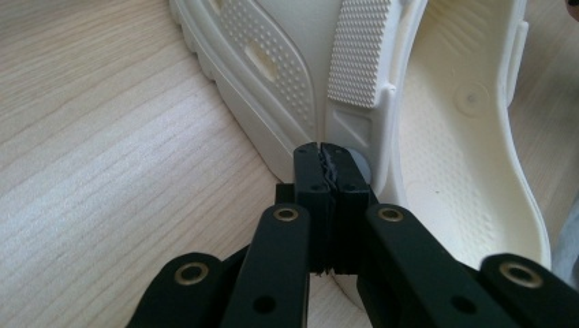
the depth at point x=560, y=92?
0.258 metres

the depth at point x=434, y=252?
0.061 metres

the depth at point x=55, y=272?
0.109 metres

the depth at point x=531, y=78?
0.248 metres

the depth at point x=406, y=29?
0.080 metres

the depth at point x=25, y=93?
0.118 metres

